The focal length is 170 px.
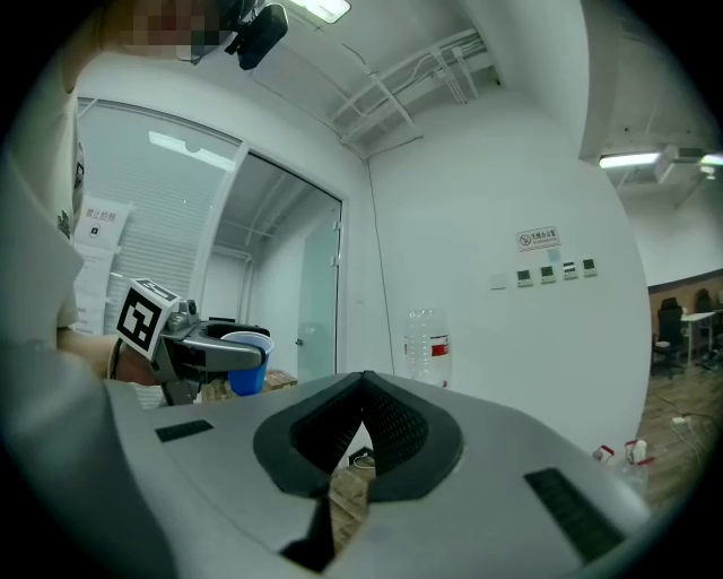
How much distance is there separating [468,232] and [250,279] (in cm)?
451.9

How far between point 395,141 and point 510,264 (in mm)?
1717

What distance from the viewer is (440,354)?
0.781 m

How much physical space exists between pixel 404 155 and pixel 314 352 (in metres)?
2.212

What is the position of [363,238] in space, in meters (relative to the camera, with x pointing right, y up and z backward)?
(0.009, 0.465, -1.550)

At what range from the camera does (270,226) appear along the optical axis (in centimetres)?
348.7

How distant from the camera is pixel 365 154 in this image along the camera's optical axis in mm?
1780

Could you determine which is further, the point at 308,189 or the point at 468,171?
the point at 308,189

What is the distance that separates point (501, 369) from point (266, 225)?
4.391 m

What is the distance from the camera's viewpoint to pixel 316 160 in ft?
4.253

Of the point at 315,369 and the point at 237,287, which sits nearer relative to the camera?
the point at 315,369

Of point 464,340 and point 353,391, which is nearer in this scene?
point 353,391

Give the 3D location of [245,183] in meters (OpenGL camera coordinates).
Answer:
(-1.971, 1.766, -2.298)

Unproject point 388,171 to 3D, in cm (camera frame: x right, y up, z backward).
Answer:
(26.2, 118.7, -153.1)

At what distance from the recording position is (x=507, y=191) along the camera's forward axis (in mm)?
802

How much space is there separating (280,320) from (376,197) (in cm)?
227.6

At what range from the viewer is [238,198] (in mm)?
2548

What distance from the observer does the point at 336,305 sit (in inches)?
50.24

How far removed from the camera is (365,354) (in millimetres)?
1358

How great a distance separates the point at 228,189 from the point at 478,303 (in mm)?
1623

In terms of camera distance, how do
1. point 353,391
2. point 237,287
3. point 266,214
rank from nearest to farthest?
point 353,391, point 266,214, point 237,287

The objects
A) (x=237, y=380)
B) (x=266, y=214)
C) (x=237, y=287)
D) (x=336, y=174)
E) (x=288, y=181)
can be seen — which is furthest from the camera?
(x=237, y=287)

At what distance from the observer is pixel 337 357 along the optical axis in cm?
117.3
